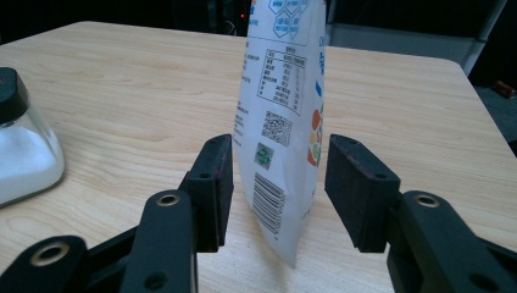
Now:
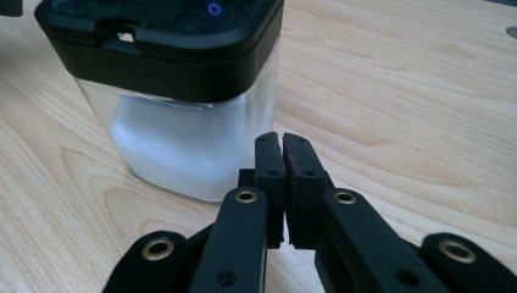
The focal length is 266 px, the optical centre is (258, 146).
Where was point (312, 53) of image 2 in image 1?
[141, 93]
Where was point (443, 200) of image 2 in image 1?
[189, 160]
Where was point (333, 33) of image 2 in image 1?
[161, 78]
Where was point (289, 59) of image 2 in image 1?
[122, 100]
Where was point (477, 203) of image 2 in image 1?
hidden
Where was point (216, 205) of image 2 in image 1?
[43, 192]
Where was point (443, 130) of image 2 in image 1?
[208, 123]
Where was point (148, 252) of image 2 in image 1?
on the gripper
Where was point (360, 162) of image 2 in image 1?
[147, 151]
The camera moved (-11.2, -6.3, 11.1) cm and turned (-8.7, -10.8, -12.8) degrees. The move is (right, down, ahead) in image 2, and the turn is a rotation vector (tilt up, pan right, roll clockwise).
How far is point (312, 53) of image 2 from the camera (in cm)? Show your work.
Same point in image 1: (141, 93)
Lens distortion: small
With the camera's turn undone = (141, 93) rotated by (8.7, 10.8, 12.8) degrees = (211, 35)
Shift in x = 211 − 312 = -101 px
Pixels from centre = 211 − 258 = -47 px
Depth = (focal length × move right − pixels from centre × move ahead) / shift = (266 × (-11.2) − (-47) × 11.1) / (-101) = (-2979.2 − (-521.7)) / (-101) = -2457.5 / (-101) = 24.3 cm
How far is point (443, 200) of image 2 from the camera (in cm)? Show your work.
Same point in image 1: (189, 160)
Lens distortion: small
With the camera's turn undone = (189, 160) rotated by (8.7, 10.8, 12.8) degrees = (243, 110)
Shift in x = 243 − 443 = -200 px
Pixels from centre = 243 − 258 = -15 px
Depth = (focal length × move right − pixels from centre × move ahead) / shift = (266 × (-11.2) − (-15) × 11.1) / (-200) = (-2979.2 − (-166.5)) / (-200) = -2812.7 / (-200) = 14.1 cm
